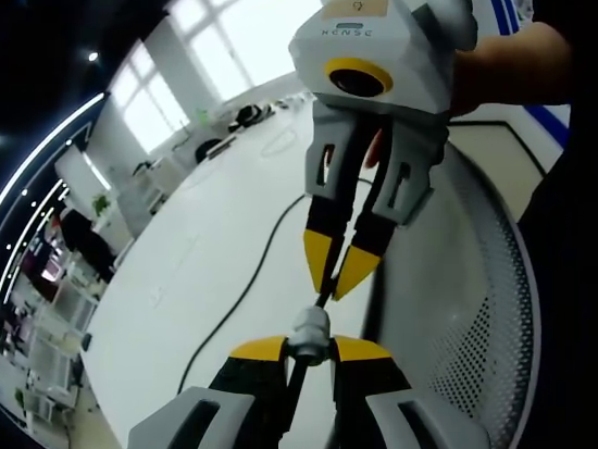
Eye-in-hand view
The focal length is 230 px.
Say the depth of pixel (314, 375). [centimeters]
28.3 cm.
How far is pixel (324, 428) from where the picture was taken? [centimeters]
21.7 cm from the camera.
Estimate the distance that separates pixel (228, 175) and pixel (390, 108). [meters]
About 0.957 m, straight-line.
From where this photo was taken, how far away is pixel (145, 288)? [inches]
Roughly 25.5 in.
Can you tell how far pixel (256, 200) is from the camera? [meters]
About 0.702 m from the camera.
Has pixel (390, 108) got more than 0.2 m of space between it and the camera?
no
